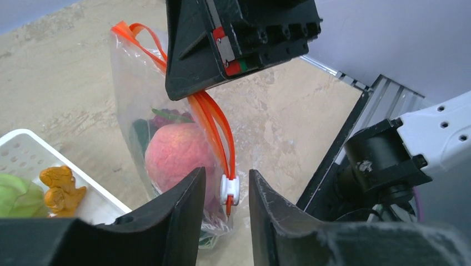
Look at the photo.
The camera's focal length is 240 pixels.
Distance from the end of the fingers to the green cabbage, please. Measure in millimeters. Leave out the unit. 284
